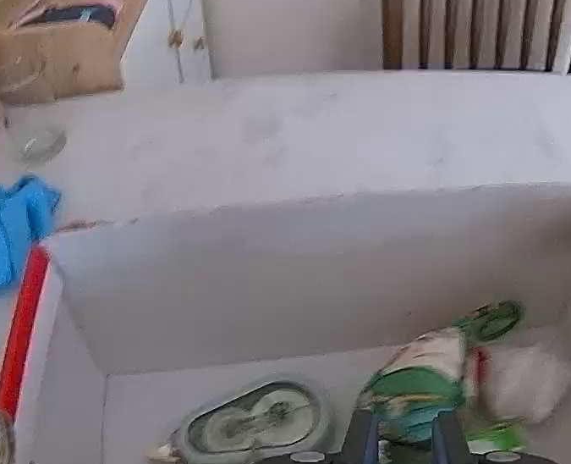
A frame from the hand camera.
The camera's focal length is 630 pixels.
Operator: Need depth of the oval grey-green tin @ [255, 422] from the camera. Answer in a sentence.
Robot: The estimated depth of the oval grey-green tin @ [255, 422] from the camera is 12.5 inches.
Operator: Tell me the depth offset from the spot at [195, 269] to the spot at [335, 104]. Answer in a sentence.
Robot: From the camera, the spot at [335, 104] is more distant than the spot at [195, 269] by 9.3 inches.
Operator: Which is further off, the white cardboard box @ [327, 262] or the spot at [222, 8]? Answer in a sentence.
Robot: Between the white cardboard box @ [327, 262] and the spot at [222, 8], the one lying at greater depth is the spot at [222, 8].
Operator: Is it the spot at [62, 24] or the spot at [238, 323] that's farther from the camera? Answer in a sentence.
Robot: Measured from the camera, the farther of the spot at [62, 24] and the spot at [238, 323] is the spot at [62, 24].
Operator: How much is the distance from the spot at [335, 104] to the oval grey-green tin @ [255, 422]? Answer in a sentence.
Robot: Taking depth into account, the spot at [335, 104] and the oval grey-green tin @ [255, 422] are 12.6 inches apart.
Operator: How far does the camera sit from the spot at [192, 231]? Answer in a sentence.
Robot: Relative to the camera, the spot at [192, 231] sits at a depth of 11.8 inches.
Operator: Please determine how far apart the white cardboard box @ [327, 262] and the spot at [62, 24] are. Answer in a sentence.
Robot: The 3D distance between the white cardboard box @ [327, 262] and the spot at [62, 24] comes to 16.5 inches.
